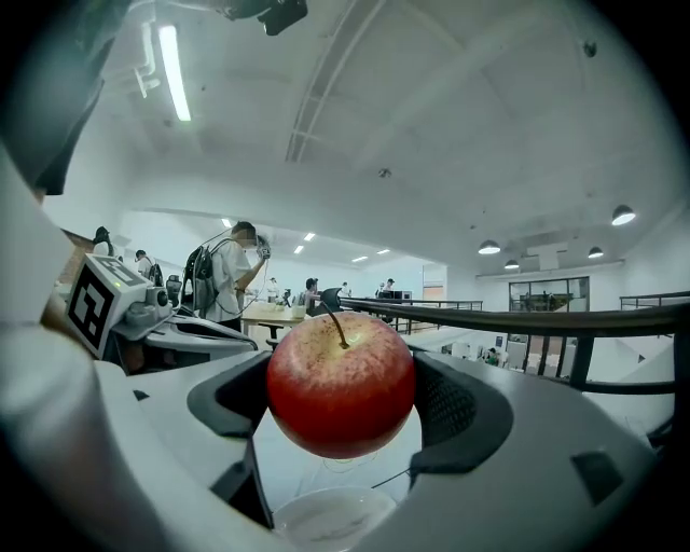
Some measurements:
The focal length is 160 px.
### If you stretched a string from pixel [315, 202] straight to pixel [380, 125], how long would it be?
5.4 feet

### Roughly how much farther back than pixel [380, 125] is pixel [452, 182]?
2.3 feet

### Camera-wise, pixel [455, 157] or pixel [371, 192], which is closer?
pixel [455, 157]

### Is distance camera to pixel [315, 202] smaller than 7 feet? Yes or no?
no

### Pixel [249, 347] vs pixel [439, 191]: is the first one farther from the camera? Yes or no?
no

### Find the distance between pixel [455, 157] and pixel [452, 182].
1.9 feet

